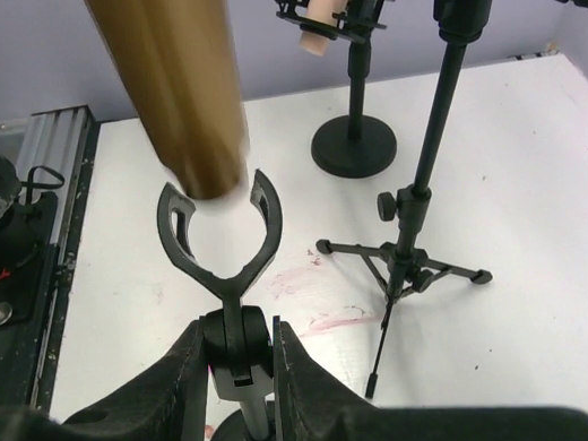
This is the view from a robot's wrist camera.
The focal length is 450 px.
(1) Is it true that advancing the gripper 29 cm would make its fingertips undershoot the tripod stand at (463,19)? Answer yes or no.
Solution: No.
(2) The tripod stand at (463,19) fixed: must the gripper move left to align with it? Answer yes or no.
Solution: No.
